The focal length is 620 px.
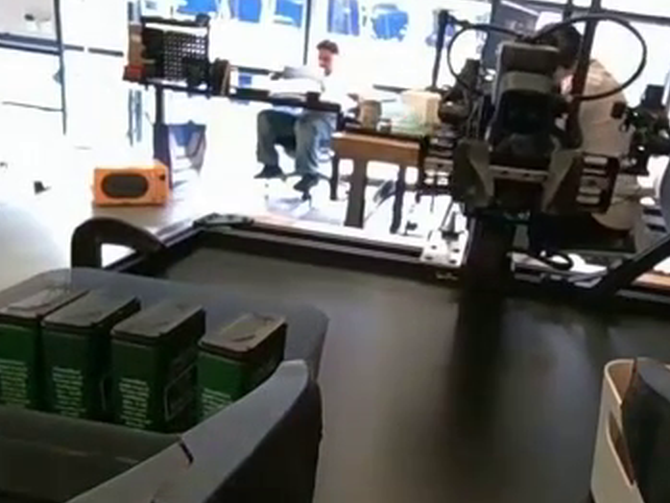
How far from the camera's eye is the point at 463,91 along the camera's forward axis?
0.558 meters

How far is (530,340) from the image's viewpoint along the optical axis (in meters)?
0.521

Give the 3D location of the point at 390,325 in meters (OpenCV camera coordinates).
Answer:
(0.049, 0.064, 0.532)

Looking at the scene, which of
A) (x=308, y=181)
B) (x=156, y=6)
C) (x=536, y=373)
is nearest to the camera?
(x=536, y=373)

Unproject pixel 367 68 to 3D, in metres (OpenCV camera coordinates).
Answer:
(0.200, -1.045, 3.615)

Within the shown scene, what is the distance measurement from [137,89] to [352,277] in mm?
3405

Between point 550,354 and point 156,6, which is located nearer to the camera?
point 550,354

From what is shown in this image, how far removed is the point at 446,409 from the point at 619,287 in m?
0.335

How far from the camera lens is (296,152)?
11.129 feet

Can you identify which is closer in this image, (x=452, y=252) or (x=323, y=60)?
(x=452, y=252)

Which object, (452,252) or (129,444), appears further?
(452,252)

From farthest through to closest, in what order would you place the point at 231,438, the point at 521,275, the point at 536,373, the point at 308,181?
1. the point at 308,181
2. the point at 521,275
3. the point at 536,373
4. the point at 231,438

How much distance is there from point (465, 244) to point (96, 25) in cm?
367.4

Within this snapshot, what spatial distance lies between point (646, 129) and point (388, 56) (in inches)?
126.06

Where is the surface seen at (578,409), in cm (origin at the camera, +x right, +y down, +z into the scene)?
(17.4, 11.3, 41.9)

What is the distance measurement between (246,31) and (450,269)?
3.339 meters

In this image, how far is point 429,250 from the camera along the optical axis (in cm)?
71.1

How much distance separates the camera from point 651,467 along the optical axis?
8.6cm

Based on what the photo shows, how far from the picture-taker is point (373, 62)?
3601 mm

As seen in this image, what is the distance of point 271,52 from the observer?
3.683 metres

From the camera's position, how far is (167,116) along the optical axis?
3.629 m

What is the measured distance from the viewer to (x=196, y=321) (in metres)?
0.386

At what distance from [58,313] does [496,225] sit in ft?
1.536
